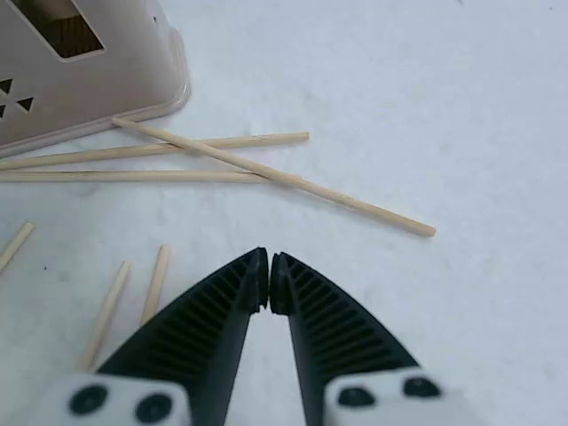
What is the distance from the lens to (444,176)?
0.216 m

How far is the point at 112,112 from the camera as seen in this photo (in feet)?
0.780

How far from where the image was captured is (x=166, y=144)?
9.49 inches

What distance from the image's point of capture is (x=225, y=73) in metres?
0.258

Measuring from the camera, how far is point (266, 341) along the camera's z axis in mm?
194

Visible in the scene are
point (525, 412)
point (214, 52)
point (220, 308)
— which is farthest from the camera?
point (214, 52)

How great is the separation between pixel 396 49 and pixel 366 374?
223 millimetres

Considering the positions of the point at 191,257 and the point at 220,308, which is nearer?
the point at 220,308

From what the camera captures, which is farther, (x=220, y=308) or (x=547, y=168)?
(x=547, y=168)

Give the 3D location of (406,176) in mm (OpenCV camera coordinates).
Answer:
(62, -20, 218)

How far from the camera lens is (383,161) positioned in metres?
0.223

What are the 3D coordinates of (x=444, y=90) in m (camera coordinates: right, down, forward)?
(0.089, -0.072, 0.236)

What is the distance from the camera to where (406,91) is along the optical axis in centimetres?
23.9

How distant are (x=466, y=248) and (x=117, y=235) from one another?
0.607 feet

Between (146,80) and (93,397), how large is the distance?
19.0 cm

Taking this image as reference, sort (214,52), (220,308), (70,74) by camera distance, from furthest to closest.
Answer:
1. (214,52)
2. (70,74)
3. (220,308)

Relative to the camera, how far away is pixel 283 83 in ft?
0.821

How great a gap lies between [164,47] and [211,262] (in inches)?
4.72

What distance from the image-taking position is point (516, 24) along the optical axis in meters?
0.249

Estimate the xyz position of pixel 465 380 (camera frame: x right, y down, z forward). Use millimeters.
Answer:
(77, 74, 179)

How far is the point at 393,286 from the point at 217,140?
0.426 ft

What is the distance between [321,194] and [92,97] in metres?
0.138
